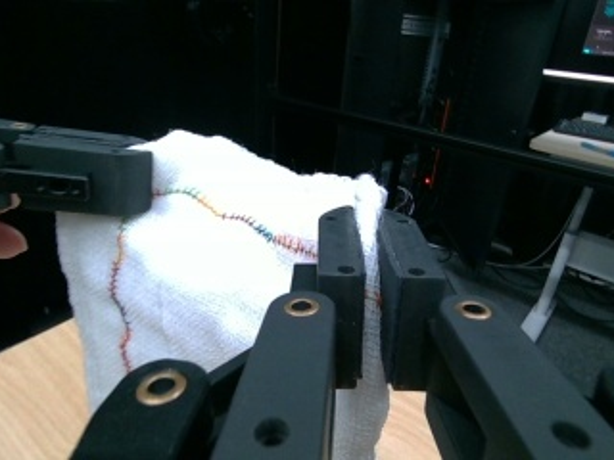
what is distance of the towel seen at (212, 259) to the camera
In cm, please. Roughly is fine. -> 13 centimetres from the camera.
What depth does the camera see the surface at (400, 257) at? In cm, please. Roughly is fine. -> Somewhere near 8 centimetres.
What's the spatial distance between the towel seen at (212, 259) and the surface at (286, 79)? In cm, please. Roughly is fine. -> Somewhere around 149 centimetres.
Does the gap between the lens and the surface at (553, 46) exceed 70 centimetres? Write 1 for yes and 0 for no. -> 1
